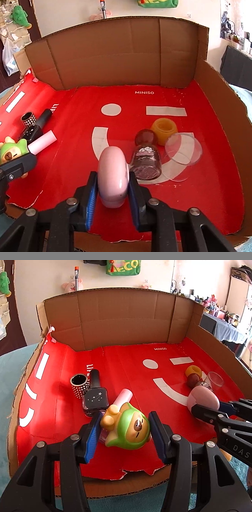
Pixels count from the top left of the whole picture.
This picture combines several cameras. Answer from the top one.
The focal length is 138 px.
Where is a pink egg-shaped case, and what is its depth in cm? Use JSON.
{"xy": [114, 178], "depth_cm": 9.7}
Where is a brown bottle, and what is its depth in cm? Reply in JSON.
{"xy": [146, 158], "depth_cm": 12.0}
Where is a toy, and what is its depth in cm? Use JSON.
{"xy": [11, 152], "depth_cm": 11.9}
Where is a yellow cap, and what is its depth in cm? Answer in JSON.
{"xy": [164, 127], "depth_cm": 15.7}
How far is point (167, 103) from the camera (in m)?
0.211
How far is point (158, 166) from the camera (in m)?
0.118
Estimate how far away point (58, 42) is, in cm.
20.3
